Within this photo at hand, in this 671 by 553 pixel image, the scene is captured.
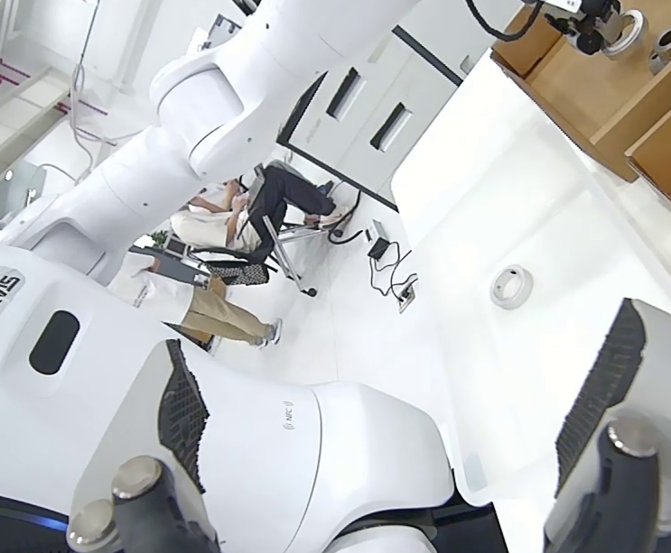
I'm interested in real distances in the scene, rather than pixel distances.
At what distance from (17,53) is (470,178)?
8.31m

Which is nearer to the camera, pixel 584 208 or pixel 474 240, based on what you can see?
pixel 584 208

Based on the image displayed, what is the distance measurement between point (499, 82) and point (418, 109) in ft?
1.26

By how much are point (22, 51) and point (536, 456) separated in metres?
8.59

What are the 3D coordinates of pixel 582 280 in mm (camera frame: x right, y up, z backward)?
(234, -3, -385)

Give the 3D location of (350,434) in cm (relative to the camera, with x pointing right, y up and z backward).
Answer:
(1.1, -18.2, -48.3)

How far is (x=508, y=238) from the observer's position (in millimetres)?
504

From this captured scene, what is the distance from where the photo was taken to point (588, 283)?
0.38m

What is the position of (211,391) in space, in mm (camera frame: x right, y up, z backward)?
(-132, -122, -467)

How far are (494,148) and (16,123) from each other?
745.2cm

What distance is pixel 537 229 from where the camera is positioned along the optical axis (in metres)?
0.47

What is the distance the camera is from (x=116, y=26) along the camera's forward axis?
6565mm

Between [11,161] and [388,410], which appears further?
[11,161]

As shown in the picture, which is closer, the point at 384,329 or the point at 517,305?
the point at 517,305

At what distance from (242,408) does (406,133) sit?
2.738 feet

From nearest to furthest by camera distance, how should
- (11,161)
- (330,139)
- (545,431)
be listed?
(545,431), (330,139), (11,161)

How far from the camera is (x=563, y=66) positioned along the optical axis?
54.4 cm

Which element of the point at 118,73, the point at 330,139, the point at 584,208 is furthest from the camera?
the point at 118,73

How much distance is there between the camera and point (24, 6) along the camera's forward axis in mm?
6576

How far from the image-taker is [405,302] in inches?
74.99

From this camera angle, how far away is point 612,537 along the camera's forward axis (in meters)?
0.05

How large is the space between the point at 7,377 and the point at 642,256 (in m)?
0.51

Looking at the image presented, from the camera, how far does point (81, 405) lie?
0.37 metres
